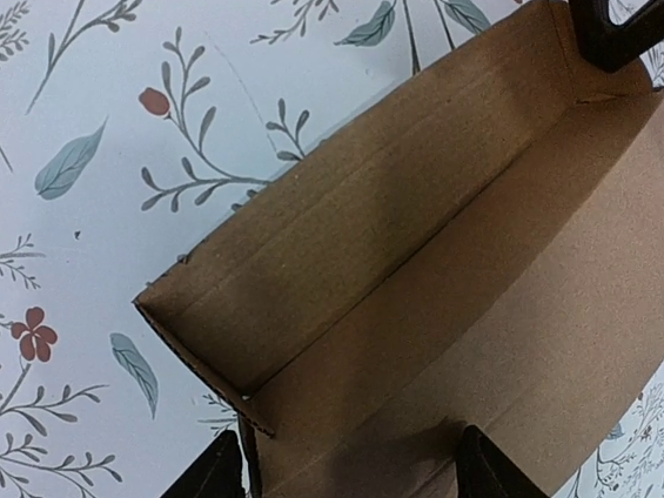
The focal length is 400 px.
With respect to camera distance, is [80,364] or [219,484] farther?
[80,364]

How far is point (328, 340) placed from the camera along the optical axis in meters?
0.121

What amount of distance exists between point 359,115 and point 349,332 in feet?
0.220

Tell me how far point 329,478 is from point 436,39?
14.3 centimetres

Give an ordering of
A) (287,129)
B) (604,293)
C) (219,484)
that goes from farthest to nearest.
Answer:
(287,129) → (604,293) → (219,484)

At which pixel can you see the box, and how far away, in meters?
[473,281], 0.099 meters

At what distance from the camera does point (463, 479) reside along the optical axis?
0.084 metres

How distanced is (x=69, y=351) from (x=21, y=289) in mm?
26

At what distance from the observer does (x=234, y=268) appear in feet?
0.382

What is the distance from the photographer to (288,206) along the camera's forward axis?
11.8 centimetres

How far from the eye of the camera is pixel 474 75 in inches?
4.90

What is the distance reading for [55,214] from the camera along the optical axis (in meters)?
0.104

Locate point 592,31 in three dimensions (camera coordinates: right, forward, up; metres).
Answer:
(0.087, 0.101, 0.073)

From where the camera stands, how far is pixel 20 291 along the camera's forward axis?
0.340 ft

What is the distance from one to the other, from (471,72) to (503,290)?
80 millimetres

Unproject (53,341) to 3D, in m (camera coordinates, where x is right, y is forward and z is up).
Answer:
(-0.092, 0.108, -0.031)

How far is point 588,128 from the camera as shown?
115 millimetres

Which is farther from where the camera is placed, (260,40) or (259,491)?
(260,40)
